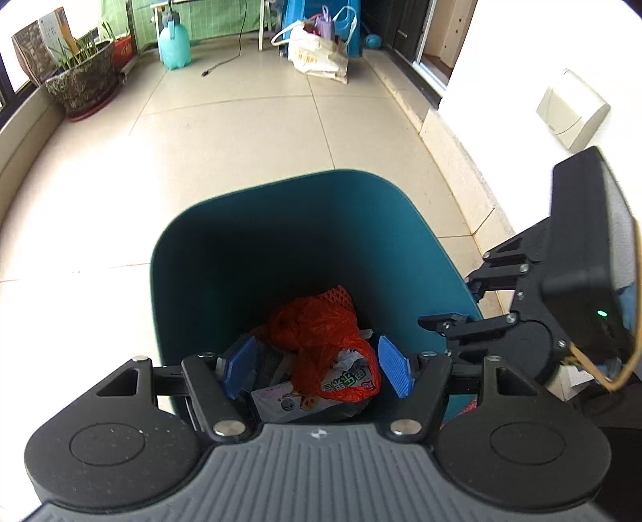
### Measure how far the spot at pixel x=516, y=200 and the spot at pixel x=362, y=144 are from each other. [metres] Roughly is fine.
0.42 m.

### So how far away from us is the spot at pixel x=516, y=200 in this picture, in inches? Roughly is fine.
18 in.

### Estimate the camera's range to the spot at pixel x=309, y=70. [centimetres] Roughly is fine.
91 cm.

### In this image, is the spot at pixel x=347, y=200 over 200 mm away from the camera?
Yes.

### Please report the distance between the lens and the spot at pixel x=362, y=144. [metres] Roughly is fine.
0.73 m.

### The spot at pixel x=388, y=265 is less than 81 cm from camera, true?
Yes.

